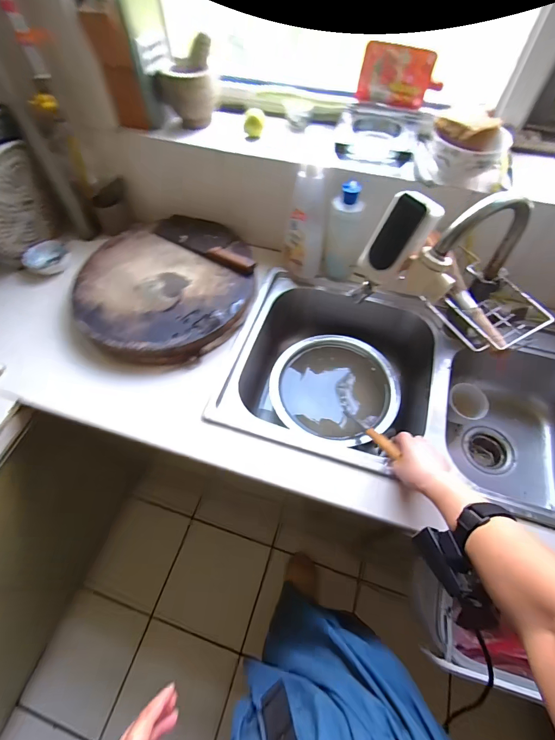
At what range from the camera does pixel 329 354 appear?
0.84m

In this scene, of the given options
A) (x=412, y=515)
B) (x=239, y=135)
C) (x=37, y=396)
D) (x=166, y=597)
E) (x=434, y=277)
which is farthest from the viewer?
(x=166, y=597)

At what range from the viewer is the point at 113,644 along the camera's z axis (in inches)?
41.50

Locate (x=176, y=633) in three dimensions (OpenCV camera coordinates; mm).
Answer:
(-318, 828, 1082)

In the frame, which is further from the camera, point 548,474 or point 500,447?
point 500,447

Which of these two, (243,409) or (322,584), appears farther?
(322,584)

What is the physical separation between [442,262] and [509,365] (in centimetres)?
46.6

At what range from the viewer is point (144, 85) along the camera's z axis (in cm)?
68.2

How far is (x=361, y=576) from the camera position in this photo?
113.6 centimetres

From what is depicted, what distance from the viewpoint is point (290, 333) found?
91.1 centimetres

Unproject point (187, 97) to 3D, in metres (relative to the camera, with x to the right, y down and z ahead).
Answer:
(-0.186, -0.566, 0.712)

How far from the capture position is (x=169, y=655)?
3.452 feet

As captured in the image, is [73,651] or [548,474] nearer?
[548,474]

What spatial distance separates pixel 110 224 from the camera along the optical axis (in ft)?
3.01

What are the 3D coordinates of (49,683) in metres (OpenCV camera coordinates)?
(-0.657, 0.903, 0.992)

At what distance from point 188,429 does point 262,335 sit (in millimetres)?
269

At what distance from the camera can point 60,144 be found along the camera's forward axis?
2.474 ft

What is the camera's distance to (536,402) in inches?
30.35

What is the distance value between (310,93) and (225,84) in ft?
0.58

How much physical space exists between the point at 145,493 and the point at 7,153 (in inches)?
40.37

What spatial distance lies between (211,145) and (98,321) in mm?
437

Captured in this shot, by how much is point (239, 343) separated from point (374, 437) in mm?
328

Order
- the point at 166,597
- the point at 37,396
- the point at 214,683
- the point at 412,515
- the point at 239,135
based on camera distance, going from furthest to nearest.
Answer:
the point at 166,597 > the point at 214,683 > the point at 239,135 > the point at 37,396 > the point at 412,515
